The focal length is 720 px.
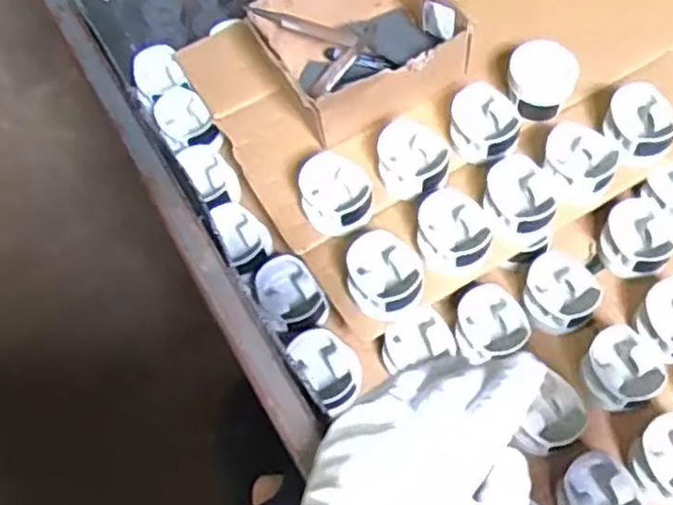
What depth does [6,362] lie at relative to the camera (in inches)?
45.98

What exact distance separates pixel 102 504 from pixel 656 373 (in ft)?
2.712

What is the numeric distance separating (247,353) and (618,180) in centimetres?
51.4

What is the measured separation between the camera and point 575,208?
2.471 ft

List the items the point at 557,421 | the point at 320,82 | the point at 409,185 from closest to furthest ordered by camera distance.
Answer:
the point at 557,421 → the point at 409,185 → the point at 320,82

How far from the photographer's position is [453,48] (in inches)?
31.28

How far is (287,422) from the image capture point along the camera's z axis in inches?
15.68

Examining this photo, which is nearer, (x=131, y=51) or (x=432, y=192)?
(x=432, y=192)

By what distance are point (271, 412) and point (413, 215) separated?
0.404 metres

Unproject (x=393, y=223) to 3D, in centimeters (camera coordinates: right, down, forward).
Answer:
(6.3, -3.2, 78.2)

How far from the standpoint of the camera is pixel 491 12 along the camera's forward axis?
0.884 meters

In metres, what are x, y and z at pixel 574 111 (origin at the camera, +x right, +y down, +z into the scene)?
(0.275, -0.162, 0.813)

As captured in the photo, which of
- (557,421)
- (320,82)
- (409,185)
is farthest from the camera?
(320,82)

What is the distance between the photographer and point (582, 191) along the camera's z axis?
2.452ft

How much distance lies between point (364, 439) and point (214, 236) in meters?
0.176

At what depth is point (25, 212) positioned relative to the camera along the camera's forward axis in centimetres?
127.1

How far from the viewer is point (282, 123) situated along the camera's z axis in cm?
84.6

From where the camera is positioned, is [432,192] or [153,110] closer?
[432,192]

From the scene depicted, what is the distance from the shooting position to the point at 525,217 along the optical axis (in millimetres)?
724

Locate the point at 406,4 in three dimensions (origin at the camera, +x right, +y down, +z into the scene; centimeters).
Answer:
(8.8, -30.8, 89.1)

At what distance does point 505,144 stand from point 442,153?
0.071 m

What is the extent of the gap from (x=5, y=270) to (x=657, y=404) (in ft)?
3.337

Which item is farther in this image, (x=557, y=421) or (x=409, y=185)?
(x=409, y=185)
